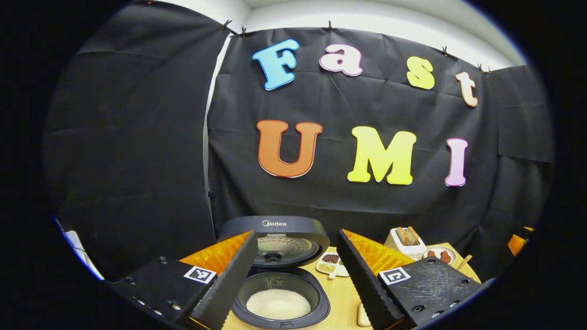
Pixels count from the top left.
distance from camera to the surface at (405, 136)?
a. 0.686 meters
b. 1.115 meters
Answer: a
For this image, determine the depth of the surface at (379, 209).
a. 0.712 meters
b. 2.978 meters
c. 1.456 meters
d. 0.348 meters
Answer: a
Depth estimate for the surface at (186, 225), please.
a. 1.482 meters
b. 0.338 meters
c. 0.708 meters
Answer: c
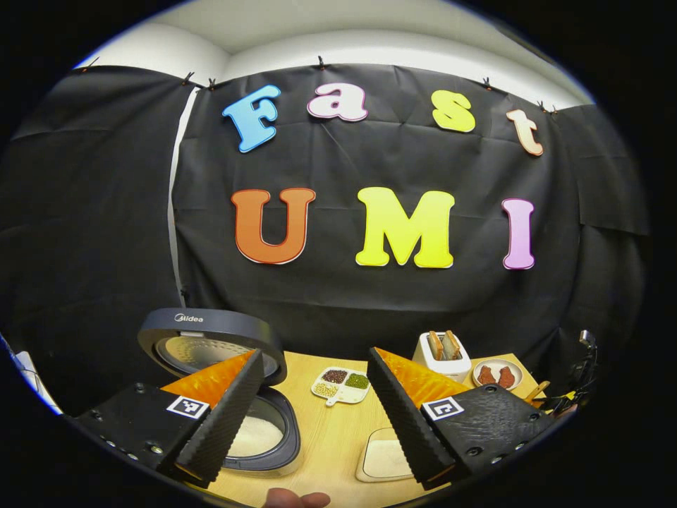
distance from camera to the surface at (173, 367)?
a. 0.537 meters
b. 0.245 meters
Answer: b
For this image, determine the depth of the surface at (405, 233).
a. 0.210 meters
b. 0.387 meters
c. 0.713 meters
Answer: c
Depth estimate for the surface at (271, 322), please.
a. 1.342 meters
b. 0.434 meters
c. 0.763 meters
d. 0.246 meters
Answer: c
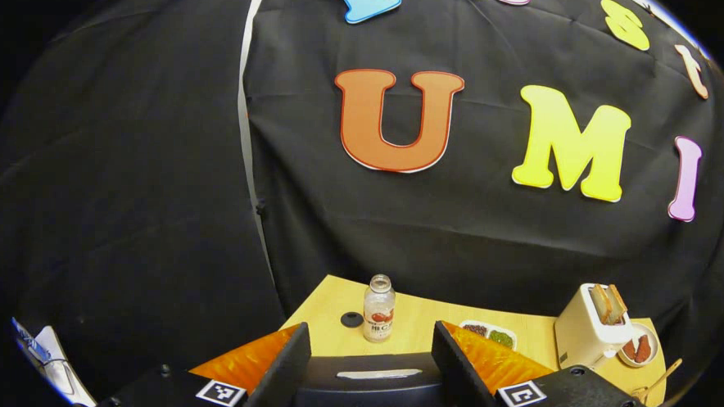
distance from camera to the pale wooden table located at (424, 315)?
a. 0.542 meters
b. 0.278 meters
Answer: a
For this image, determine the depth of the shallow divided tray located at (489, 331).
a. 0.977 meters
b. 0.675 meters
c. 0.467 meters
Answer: c
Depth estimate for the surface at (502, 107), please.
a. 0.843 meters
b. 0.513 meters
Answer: b
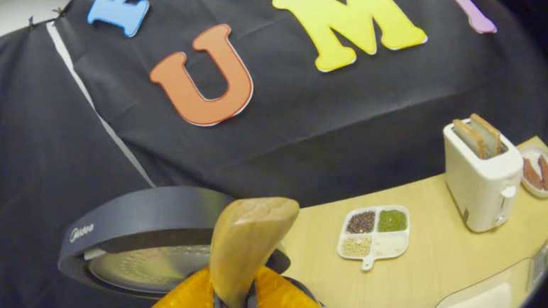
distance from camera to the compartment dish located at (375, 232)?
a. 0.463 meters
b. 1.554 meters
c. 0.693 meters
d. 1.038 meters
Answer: a
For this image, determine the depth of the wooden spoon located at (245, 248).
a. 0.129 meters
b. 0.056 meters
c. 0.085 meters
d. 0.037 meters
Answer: c
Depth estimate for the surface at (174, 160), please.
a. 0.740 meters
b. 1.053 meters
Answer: a
